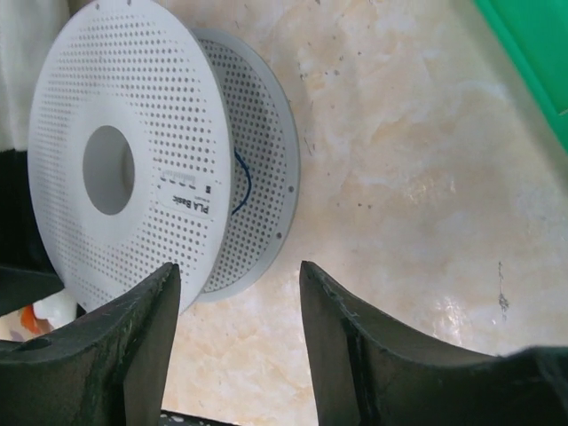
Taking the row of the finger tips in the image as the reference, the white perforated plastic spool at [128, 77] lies above it.
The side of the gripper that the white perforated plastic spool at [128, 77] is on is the left.
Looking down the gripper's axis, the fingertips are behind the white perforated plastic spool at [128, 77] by 5 in.
